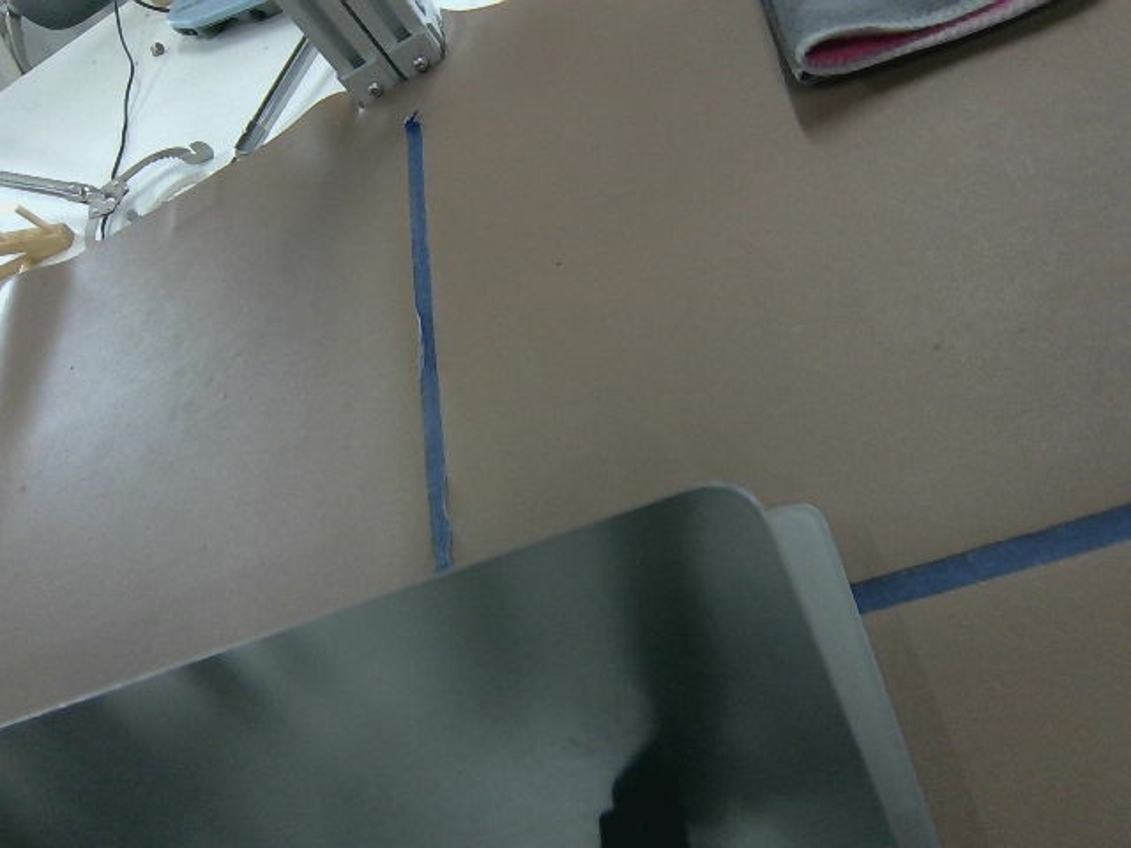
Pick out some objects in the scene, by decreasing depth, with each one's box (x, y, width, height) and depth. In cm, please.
metal clamp: [0, 141, 214, 99]; 82.8 cm
blue tape strip: [405, 113, 47, 459]; 41.8 cm
blue tape strip: [852, 505, 279, 108]; 23.5 cm

